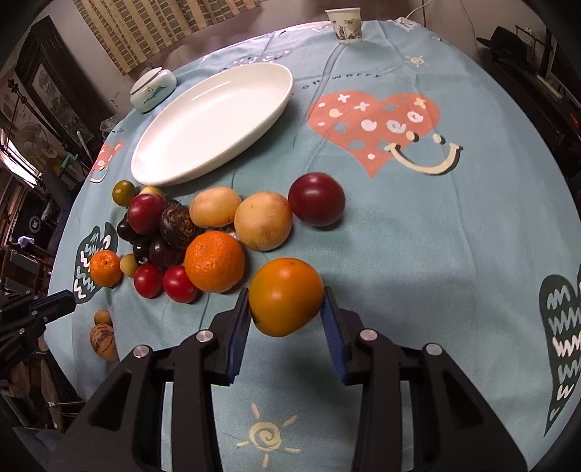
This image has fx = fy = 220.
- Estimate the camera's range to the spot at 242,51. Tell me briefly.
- Roughly 426mm.
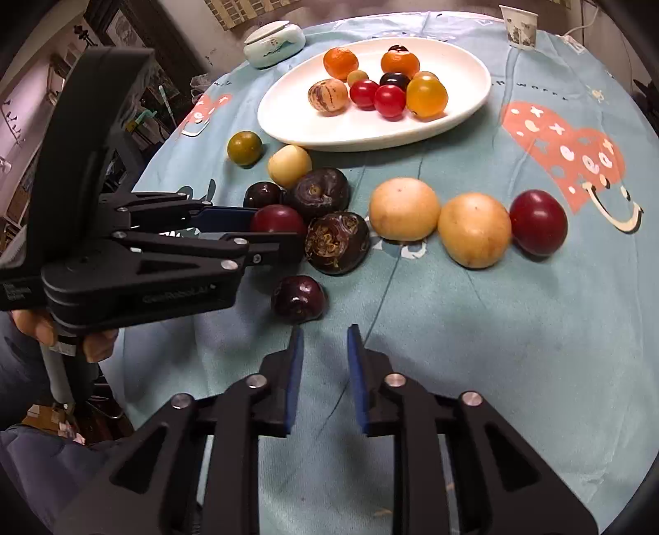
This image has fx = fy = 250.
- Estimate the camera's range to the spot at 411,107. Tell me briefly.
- Roughly 176mm.
